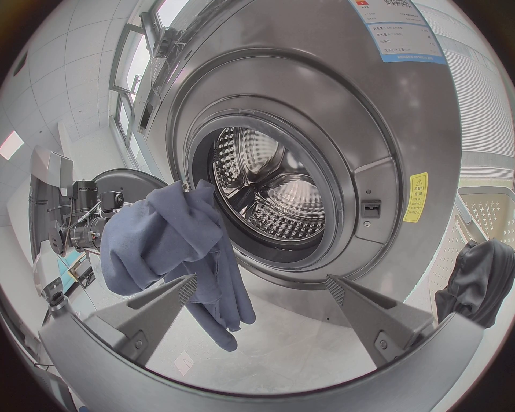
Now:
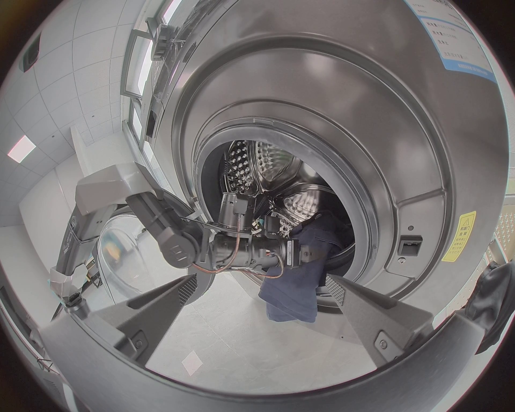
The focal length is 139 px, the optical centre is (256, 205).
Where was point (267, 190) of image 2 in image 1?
[253, 182]
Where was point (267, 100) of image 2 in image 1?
[250, 95]
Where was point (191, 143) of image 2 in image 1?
[185, 132]
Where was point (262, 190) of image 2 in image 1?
[248, 182]
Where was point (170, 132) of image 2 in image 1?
[165, 123]
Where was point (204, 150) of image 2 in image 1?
[197, 137]
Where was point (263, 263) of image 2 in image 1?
moved
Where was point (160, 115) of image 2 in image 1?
[157, 107]
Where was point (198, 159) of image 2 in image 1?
[191, 146]
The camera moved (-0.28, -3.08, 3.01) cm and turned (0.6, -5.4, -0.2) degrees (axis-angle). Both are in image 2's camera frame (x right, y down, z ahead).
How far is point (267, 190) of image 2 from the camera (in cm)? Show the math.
Match in image 1: (253, 182)
Lens distortion: small
Corrected for the turn = (253, 182) rotated by (-0.6, 5.4, 0.2) degrees = (266, 183)
Parallax in y = 183 - 190 = -7 px, too small to triangulate
Depth: about 57.8 cm
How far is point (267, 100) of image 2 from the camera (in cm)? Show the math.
Match in image 1: (250, 95)
Lens distortion: too large to triangulate
Depth: about 10.3 cm
